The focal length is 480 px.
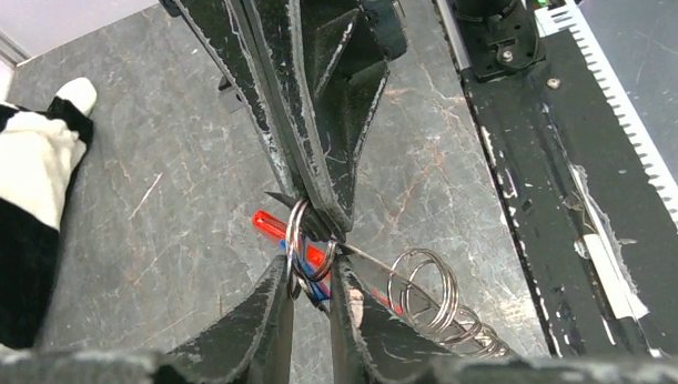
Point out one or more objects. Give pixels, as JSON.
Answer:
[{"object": "small silver keyring", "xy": [293, 248]}]

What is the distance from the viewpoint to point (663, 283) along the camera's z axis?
36.6 centimetres

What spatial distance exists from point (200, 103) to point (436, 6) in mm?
318

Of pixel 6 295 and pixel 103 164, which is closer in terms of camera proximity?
pixel 6 295

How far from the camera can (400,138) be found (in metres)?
0.503

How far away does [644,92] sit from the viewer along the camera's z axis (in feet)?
1.451

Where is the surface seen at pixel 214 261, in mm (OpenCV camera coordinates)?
(-132, 74, 502)

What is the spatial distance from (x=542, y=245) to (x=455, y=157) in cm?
11.7

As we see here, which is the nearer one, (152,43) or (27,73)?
(152,43)

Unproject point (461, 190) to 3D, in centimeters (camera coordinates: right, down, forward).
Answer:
(11.3, -0.1, 45.4)

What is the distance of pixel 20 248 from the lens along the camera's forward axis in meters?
0.506

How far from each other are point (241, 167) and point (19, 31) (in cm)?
58.1

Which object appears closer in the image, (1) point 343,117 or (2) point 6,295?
(1) point 343,117

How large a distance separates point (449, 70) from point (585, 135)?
15.4cm

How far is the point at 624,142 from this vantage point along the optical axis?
1.396ft

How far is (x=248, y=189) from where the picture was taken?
53.4 centimetres

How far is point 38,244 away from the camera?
53.1 cm

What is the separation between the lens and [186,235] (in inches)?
20.90
